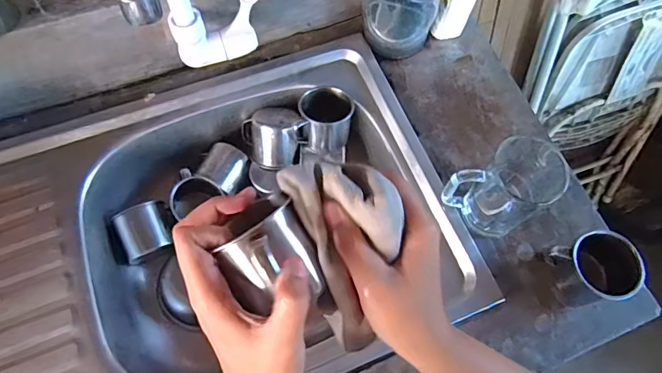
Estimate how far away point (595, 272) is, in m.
0.480
